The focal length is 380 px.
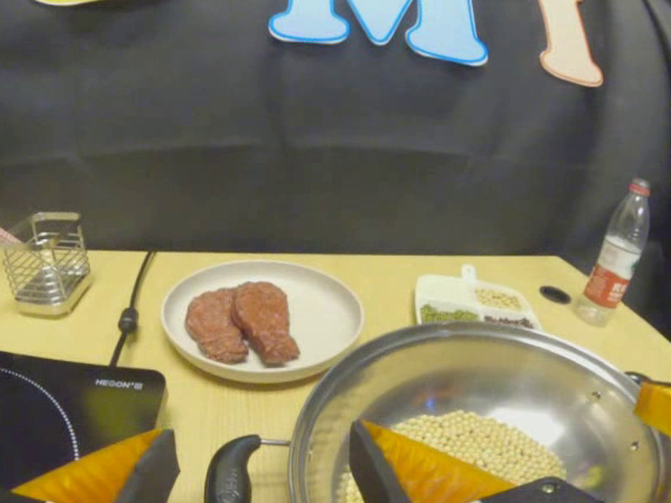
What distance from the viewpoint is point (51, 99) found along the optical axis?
0.41 metres

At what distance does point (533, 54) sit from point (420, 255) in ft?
1.69

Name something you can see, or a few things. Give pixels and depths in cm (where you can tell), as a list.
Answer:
- wire holder (49,262)
- steel pot (454,373): 28.8 cm
- black cord (131,312)

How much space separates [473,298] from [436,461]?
0.39 m

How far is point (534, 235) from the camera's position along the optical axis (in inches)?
29.06

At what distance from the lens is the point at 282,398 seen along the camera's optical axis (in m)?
0.30

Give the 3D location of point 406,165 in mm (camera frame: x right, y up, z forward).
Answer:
(124, 163, 615)

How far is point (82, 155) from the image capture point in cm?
47.4

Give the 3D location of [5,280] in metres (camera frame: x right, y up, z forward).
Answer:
(-0.477, -0.049, 0.390)

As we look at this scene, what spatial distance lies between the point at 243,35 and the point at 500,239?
632mm

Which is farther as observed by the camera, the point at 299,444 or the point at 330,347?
the point at 330,347

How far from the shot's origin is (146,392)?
0.703 ft

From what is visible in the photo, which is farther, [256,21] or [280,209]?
[280,209]

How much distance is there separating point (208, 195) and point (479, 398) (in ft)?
1.64

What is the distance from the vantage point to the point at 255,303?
397 mm

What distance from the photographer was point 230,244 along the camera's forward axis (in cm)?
61.6

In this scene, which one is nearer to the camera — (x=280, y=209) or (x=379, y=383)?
(x=379, y=383)

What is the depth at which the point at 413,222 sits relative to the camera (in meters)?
0.67
